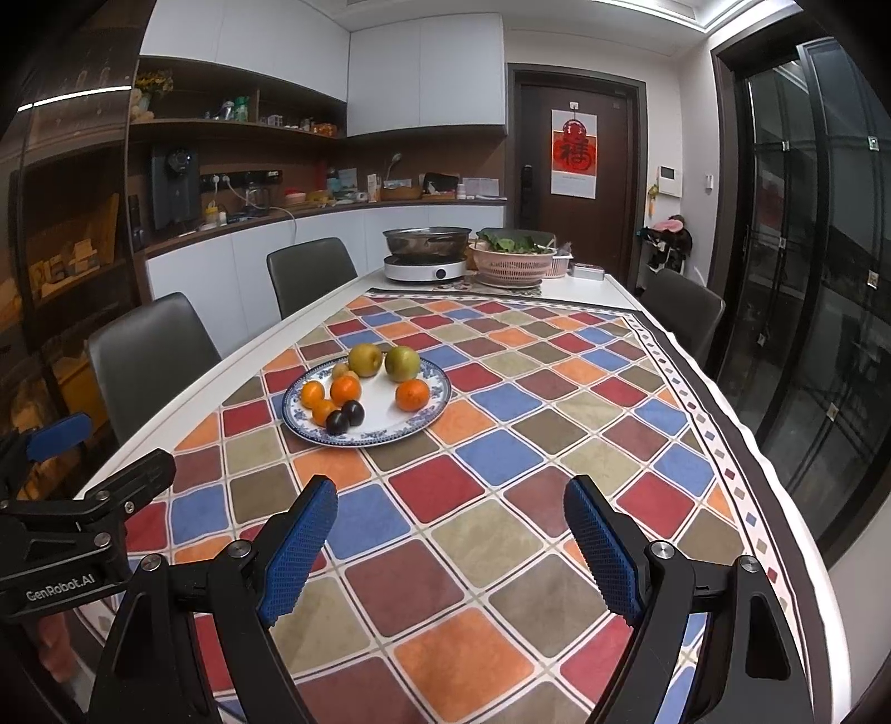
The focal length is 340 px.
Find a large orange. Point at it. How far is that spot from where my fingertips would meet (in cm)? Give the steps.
Where the fingertips would meet: pixel (453, 478), depth: about 12.9 cm
Large orange: pixel (412, 393), depth: about 39.6 cm
Forward = object depth - fingertip depth = 39.6 - 12.9 = 26.7 cm
Right of the fingertips: about -4.5 cm
Down from the fingertips: about -2.5 cm
Total distance = sqrt(forward^2 + right^2 + down^2) = sqrt(26.7^2 + (-4.5)^2 + (-2.5)^2) = 27.2 cm
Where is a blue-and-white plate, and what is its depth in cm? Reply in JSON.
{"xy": [385, 423], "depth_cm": 39.1}
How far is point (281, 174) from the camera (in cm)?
163.1
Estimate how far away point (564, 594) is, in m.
0.209
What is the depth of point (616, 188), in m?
1.997
